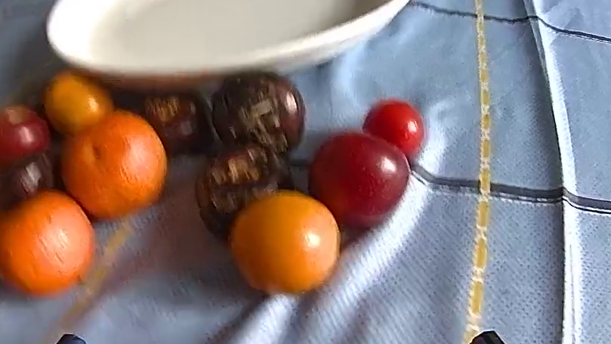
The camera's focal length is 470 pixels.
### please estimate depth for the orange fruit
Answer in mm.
Somewhere near 154 mm.

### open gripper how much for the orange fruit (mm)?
Probably around 38 mm.

